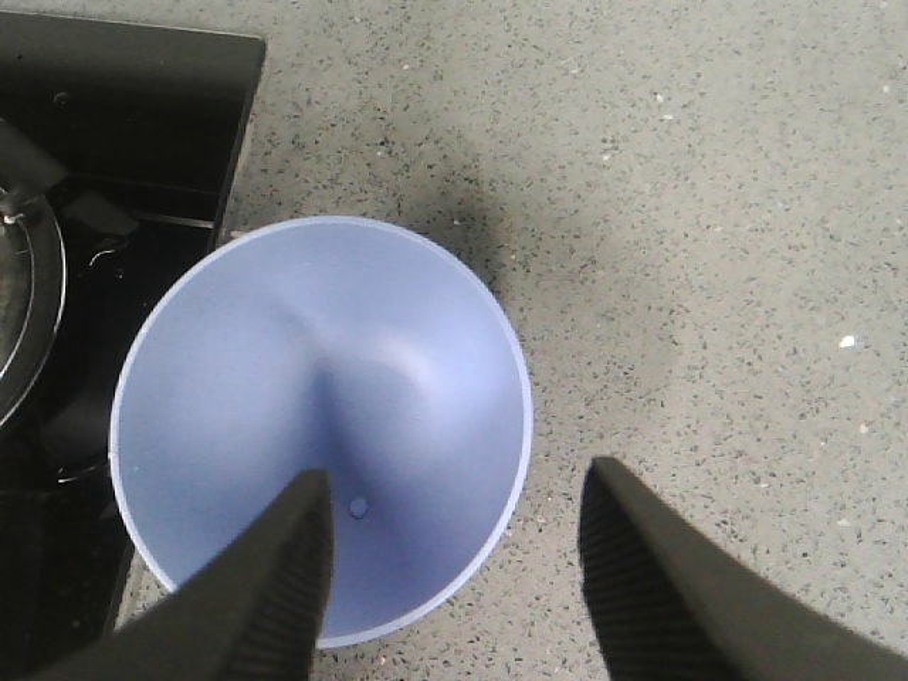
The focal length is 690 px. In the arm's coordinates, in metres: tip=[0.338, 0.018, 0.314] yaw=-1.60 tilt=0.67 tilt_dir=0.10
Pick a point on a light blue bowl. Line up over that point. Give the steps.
Light blue bowl: at (335, 344)
Where the gripper would land: (497, 527)
Offset right in the picture ≈ -0.071 m
Offset up in the picture ≈ 0.081 m
Picture right, in the arm's axes = (cos(yaw), sin(yaw)) = (cos(-1.60), sin(-1.60)) = (-0.029, -1.000)
Picture up, in the arm's axes = (-sin(yaw), cos(yaw)) = (1.000, -0.029)
Move = offset right × picture right + offset up × picture up = -0.071 × (-0.029, -1.000) + 0.081 × (1.000, -0.029) = (0.083, 0.069) m
New position = tip + move = (0.338, 0.018) + (0.083, 0.069) = (0.421, 0.087) m
Length of the move = √(0.083² + 0.069²) = 0.108 m
Lined up already (within 0.02 m)? 0.108 ≥ 0.02, so no
